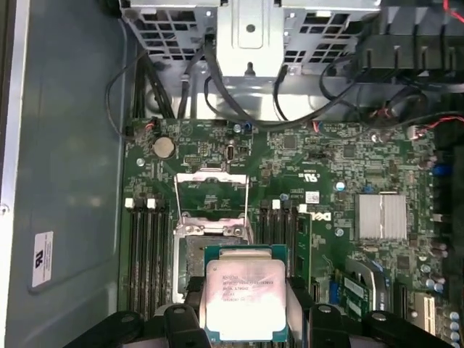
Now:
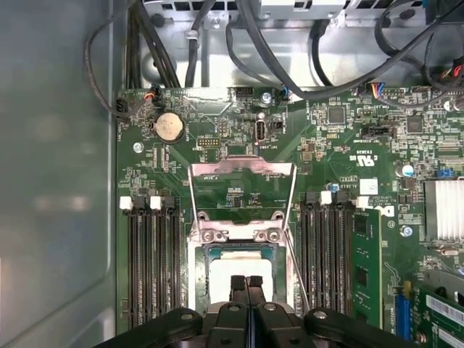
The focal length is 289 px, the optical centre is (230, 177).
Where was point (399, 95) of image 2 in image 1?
[338, 129]
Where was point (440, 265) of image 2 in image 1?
[364, 259]
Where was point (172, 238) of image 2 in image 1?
[162, 230]
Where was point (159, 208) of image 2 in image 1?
[153, 207]
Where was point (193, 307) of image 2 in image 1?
[176, 285]
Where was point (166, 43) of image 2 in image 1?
[165, 83]
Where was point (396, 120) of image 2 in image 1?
[335, 148]
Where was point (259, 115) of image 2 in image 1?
[230, 141]
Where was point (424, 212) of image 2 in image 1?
[354, 218]
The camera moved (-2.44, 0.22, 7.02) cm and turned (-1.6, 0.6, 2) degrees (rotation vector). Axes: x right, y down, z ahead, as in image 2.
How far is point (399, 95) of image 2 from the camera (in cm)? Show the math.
Match in image 1: (338, 129)
Lens distortion: small
With the camera's turn undone = (338, 129) rotated by (1.6, -0.6, -2) degrees = (333, 117)
Parallax in x = 333 - 399 = -66 px
Pixels from centre = 333 - 230 = 103 px
Depth = (focal length * move right - pixels from centre * move ahead) / parallax = (289 * (-2.44) - 103 * 7.02) / (-66) = (-705.16 - 723.06) / (-66) = -1428.22 / (-66) = 21.6 cm
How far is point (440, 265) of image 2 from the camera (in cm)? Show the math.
Match in image 1: (364, 259)
Lens distortion: small
With the camera's turn undone = (364, 259) rotated by (1.6, -0.6, -2) degrees = (362, 245)
Parallax in x = 362 - 440 = -78 px
Pixels from centre = 362 - 230 = 132 px
Depth = (focal length * move right - pixels from centre * move ahead) / parallax = (289 * (-2.44) - 132 * 7.02) / (-78) = (-705.16 - 926.64) / (-78) = -1631.8 / (-78) = 20.9 cm
